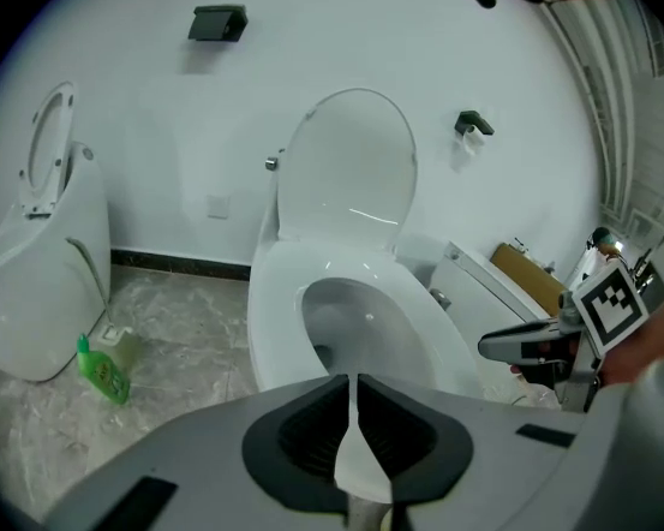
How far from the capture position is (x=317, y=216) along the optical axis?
0.43 meters

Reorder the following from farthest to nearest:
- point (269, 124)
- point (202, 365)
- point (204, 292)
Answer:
point (204, 292) > point (269, 124) > point (202, 365)

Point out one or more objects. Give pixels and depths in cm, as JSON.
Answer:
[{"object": "lid", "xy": [350, 160], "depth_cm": 40.4}]

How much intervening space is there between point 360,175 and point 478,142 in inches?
28.06

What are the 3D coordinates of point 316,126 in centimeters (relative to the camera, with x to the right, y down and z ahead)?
(-4.0, -31.1, 36.1)

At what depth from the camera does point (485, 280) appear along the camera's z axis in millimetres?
586

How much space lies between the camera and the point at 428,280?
1100mm

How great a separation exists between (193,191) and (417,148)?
37.11 inches

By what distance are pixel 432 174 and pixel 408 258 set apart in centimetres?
46.5

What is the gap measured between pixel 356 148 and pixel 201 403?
0.78 m

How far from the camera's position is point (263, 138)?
0.59m

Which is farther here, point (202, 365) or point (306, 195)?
point (202, 365)

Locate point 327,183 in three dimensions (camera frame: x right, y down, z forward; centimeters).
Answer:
(-1.3, -19.2, 40.9)

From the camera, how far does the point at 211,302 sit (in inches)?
27.56

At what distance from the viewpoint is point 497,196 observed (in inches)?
33.16

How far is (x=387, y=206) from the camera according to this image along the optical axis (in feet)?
1.51

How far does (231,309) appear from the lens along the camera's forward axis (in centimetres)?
69.8
